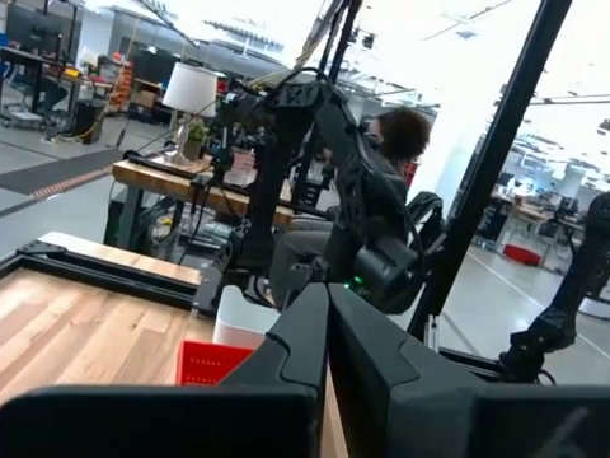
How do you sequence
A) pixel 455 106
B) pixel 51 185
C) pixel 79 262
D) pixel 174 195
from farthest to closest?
pixel 455 106 > pixel 51 185 > pixel 174 195 > pixel 79 262

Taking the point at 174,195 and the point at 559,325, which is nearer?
the point at 559,325

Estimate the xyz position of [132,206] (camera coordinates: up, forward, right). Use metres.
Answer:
(0.095, 1.740, -0.738)

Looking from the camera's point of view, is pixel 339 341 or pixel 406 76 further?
pixel 406 76

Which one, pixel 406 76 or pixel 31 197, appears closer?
pixel 31 197

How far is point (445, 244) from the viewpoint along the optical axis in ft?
2.395

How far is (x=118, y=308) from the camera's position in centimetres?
66.5

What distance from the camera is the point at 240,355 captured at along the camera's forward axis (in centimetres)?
53.0

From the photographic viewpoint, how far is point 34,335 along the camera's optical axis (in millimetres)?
544

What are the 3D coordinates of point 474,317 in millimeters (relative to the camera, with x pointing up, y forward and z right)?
(-738, 3455, 1415)

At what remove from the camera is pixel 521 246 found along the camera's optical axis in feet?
17.624

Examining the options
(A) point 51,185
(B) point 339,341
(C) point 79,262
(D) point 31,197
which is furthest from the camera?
(A) point 51,185

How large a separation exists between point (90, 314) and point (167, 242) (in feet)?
6.775

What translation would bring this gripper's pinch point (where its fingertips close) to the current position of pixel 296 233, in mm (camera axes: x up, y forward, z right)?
(12, 621, -23)

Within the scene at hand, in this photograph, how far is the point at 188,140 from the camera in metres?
2.076

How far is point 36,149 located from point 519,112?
4.951 metres

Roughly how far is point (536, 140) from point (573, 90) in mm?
592

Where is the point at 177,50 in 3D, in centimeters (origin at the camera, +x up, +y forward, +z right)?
(208.8, 477.0, -149.6)

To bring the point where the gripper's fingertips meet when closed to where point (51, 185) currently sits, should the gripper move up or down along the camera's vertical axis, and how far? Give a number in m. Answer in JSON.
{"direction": "up", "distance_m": 0.402}

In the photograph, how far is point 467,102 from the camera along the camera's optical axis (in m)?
4.419

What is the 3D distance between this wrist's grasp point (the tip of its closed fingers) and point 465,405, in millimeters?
70

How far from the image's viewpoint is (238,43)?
455.4 cm

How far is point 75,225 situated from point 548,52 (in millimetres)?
3076

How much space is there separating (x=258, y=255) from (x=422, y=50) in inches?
182.63

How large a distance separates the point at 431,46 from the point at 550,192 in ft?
7.156

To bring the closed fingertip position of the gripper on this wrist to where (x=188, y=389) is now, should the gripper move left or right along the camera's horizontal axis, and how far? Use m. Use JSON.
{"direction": "left", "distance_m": 0.017}

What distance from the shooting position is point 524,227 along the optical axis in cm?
531.6
